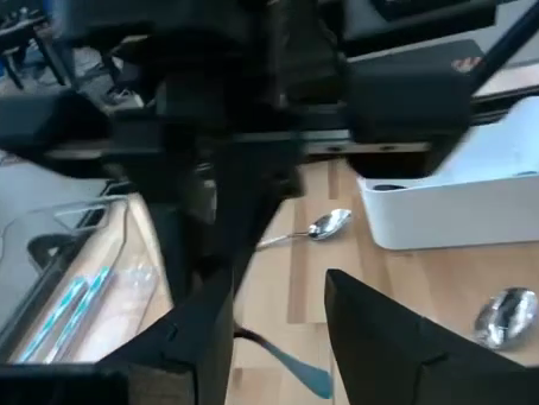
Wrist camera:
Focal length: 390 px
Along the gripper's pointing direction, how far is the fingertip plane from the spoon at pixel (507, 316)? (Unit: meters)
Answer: 0.151 m
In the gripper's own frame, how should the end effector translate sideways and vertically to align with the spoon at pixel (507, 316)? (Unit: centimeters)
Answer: right 18.8 cm, down 11.4 cm
